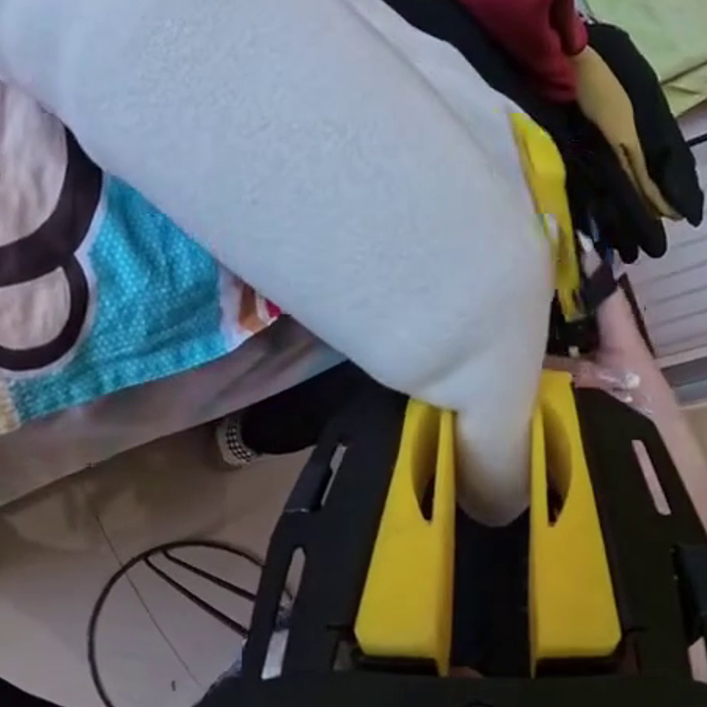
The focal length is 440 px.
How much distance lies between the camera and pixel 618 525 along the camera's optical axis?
6.6 centimetres

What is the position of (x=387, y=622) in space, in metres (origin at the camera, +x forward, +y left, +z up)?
(0.064, -0.003, -0.043)

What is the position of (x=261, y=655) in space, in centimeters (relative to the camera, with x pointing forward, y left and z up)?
(6.3, 1.8, -4.8)

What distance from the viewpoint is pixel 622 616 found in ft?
0.173

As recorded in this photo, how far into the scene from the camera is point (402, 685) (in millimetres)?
48

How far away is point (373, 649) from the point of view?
61mm

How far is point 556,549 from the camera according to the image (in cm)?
6.6

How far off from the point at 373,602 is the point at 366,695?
0.062 feet

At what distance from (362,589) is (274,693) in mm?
24

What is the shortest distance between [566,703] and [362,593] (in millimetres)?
38

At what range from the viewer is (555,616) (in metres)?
0.057

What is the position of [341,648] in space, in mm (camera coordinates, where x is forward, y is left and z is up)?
(63, 5, -46)

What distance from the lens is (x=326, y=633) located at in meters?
0.064

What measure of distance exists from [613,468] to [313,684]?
68mm

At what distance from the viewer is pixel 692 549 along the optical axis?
0.057 meters

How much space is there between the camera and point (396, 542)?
7.5 centimetres
